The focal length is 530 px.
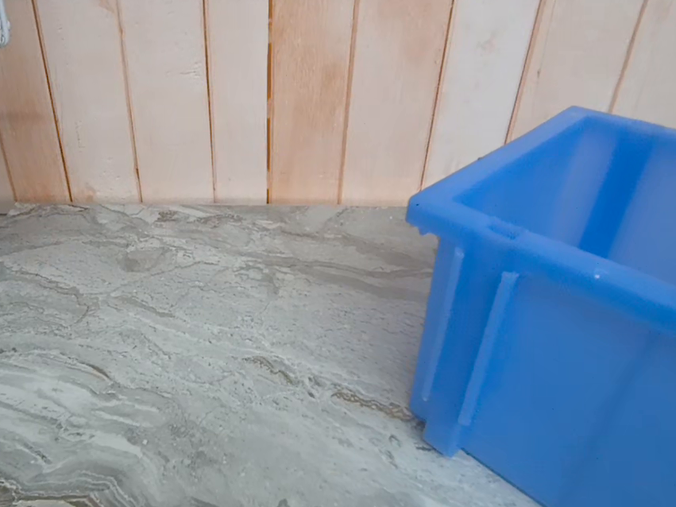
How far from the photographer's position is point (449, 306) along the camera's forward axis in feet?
0.730

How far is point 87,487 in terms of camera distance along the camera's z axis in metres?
0.220

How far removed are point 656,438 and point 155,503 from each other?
0.191 metres

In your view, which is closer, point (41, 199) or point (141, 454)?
point (141, 454)

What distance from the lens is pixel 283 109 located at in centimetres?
46.1

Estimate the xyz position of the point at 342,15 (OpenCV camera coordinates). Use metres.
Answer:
(-0.001, -0.172, 0.434)

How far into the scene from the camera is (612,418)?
205 mm

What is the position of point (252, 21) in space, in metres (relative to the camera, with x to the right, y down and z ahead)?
(-0.071, -0.169, 0.424)

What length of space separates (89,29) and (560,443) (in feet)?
1.363

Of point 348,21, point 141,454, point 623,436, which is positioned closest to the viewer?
point 623,436

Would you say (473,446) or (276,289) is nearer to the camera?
(473,446)

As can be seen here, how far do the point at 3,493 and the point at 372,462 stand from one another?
0.556 feet

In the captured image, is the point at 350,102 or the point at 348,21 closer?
the point at 348,21

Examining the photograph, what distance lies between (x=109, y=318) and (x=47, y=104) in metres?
0.223

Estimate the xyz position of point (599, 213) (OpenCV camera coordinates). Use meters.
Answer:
(0.136, -0.019, 0.320)

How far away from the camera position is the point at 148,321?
1.041 feet

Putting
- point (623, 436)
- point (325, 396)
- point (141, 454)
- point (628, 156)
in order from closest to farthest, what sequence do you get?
point (623, 436)
point (141, 454)
point (325, 396)
point (628, 156)

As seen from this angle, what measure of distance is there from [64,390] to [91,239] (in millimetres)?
153

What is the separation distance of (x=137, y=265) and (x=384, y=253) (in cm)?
18.0

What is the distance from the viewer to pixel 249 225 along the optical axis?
424 mm

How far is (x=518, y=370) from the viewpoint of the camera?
22.2 centimetres

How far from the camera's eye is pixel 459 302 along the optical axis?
220 millimetres

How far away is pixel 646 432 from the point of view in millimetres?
199
